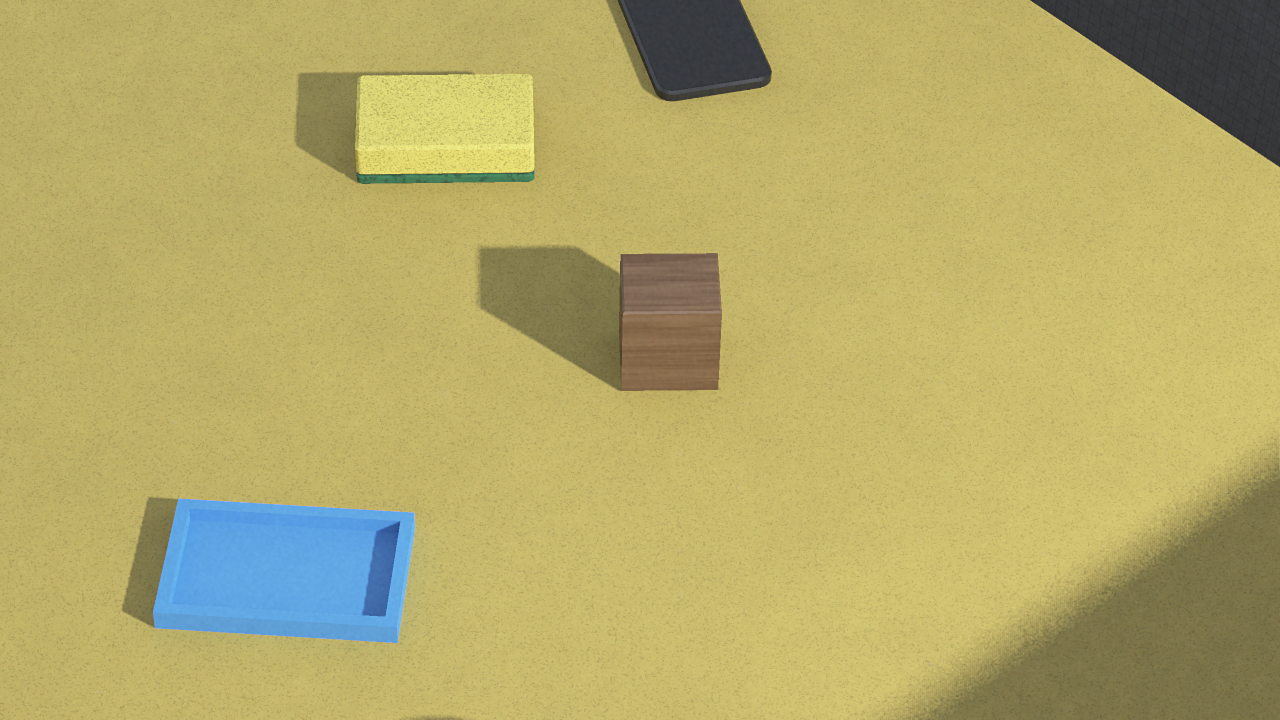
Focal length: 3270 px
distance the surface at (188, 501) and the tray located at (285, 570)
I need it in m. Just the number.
0.06
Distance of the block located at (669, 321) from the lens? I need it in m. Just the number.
1.67
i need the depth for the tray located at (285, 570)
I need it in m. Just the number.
1.61
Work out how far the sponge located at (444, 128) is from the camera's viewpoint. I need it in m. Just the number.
1.81
